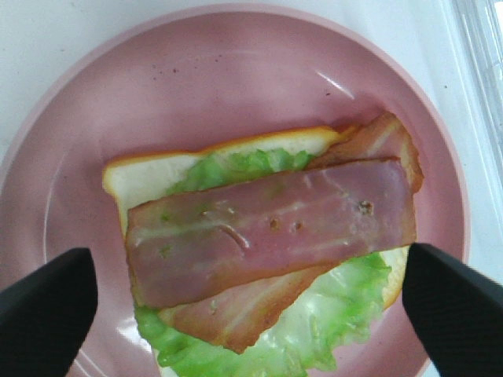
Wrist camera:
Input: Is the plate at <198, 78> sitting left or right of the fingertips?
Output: Left, judging by the image.
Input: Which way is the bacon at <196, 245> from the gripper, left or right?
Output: For the bacon at <196, 245>, it's left.
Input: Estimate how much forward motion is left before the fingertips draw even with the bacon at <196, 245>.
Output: Something like 0.033 metres.
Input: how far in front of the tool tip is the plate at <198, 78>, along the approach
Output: Around 0.075 metres to go.
